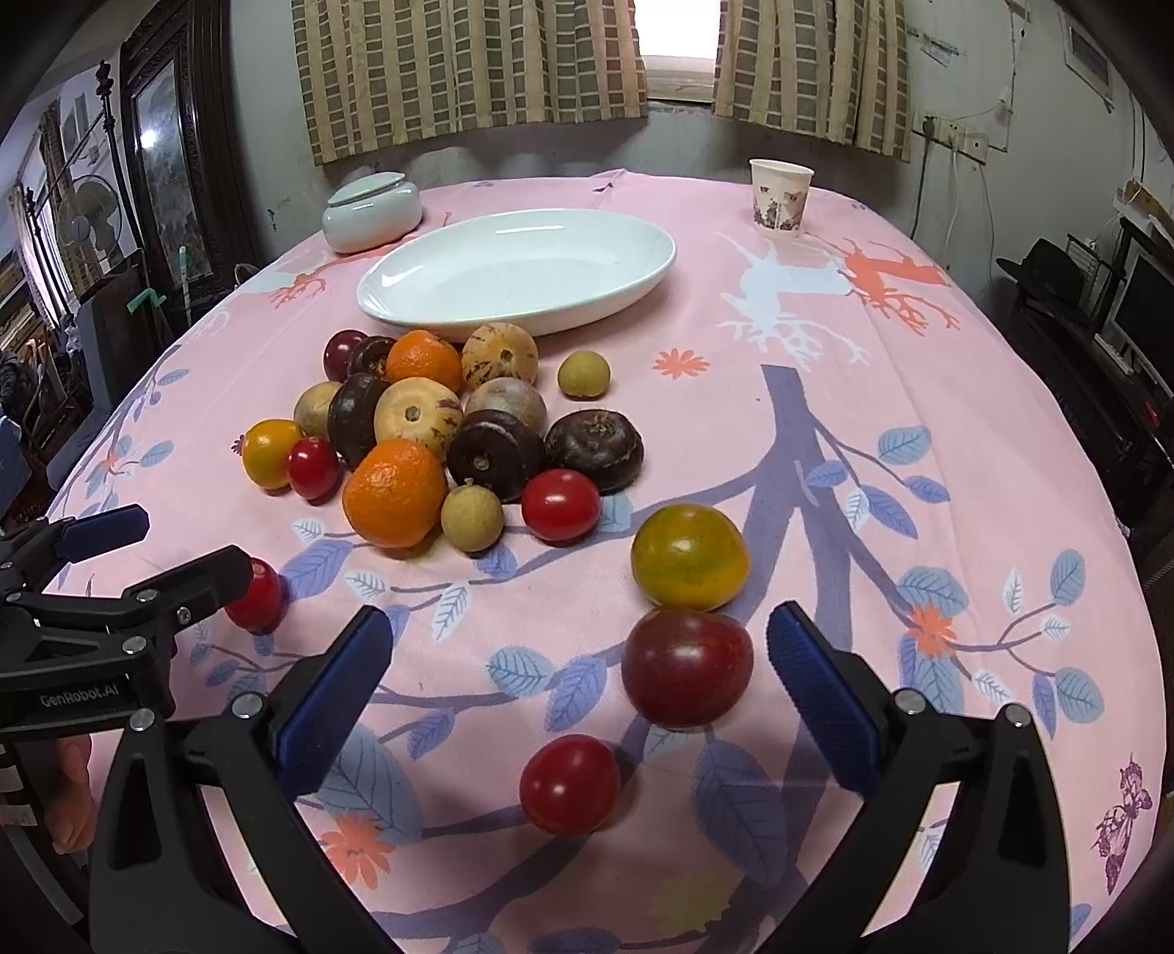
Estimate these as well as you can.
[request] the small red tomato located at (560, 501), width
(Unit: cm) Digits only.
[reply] 3.1
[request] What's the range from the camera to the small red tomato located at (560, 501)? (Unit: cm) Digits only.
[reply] 17.3
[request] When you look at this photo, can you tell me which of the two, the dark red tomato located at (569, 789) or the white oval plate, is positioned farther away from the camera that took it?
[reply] white oval plate
